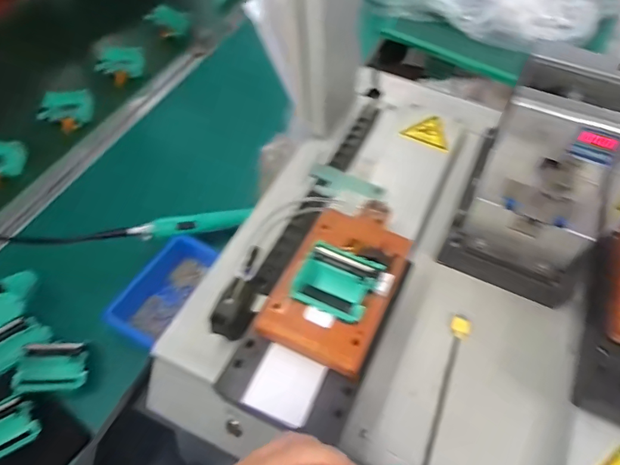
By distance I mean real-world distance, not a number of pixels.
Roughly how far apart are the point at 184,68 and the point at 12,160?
0.366m

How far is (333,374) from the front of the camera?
38.2 cm

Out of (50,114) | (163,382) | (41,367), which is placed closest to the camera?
(163,382)

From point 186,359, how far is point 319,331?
0.603 feet

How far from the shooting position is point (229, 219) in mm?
678

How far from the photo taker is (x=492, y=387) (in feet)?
1.446

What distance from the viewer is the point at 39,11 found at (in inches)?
41.92

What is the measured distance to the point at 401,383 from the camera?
450 millimetres

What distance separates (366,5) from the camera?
1160 millimetres

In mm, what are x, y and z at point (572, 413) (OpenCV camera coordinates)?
(260, 180, 409)

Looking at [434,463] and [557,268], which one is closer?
[434,463]

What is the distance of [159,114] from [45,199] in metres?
0.248

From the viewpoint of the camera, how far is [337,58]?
581 mm

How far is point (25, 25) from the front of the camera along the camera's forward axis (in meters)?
1.064

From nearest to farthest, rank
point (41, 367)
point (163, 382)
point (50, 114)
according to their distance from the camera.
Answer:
point (163, 382)
point (41, 367)
point (50, 114)

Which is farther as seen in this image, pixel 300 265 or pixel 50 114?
pixel 50 114

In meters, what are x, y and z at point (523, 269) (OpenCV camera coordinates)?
(0.236, 0.041, 0.461)

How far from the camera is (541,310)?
490 mm

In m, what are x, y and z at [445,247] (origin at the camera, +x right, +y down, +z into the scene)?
(0.161, 0.018, 0.502)

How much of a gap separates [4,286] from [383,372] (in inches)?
19.67

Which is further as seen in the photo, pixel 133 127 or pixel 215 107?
pixel 215 107

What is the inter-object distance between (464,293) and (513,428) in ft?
0.508

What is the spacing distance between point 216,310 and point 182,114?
57.3cm
